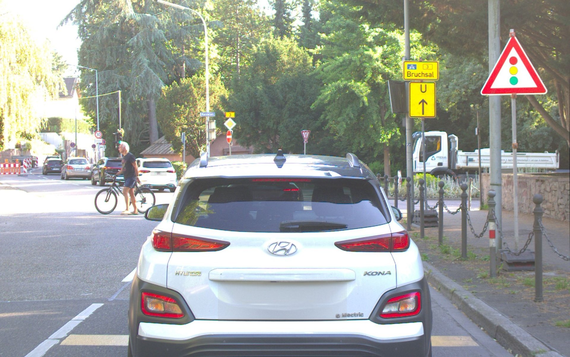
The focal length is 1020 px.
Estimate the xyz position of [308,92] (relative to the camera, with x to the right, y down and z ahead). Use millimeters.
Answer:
(1502, -4721, 59080)

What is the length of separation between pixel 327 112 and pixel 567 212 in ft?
128

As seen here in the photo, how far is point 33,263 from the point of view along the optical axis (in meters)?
15.0

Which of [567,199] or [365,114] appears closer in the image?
[567,199]

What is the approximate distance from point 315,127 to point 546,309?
48498 millimetres

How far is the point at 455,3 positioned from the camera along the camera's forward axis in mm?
22566

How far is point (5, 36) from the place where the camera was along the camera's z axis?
3193 centimetres

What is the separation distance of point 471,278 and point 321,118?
47.3m

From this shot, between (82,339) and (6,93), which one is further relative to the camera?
(6,93)

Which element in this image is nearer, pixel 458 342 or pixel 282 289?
pixel 282 289

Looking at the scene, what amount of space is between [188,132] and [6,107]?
3439 cm

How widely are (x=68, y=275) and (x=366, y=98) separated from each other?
44980 mm

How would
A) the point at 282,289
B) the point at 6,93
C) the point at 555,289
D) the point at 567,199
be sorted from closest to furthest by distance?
the point at 282,289 < the point at 555,289 < the point at 567,199 < the point at 6,93

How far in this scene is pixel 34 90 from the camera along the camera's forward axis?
3345 centimetres

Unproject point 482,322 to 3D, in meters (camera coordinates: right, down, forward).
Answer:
(1.89, 1.40, 9.67)

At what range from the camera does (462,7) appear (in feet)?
74.1

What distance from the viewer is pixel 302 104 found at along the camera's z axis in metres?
58.9

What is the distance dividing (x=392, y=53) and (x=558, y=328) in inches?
1967

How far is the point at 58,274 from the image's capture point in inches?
534

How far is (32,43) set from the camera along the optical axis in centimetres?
3250

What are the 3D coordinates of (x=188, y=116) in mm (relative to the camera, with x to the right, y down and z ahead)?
(-6124, -3745, 65861)

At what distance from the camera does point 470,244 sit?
648 inches

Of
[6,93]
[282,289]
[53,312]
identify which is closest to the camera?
[282,289]
